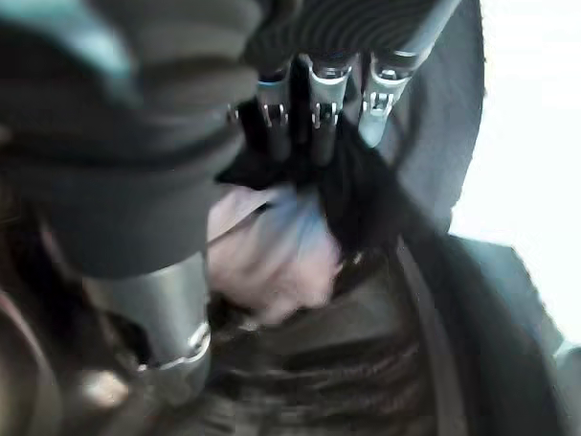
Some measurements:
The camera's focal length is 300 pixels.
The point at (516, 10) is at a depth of 22.3 cm.
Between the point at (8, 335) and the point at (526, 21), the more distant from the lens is the point at (526, 21).
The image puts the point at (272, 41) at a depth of 7.0 cm.
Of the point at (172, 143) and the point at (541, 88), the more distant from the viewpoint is the point at (541, 88).
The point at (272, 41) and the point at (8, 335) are 16.4 cm apart.
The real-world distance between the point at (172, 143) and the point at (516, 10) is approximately 28.2 cm.
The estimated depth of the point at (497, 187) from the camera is 22.2 cm.
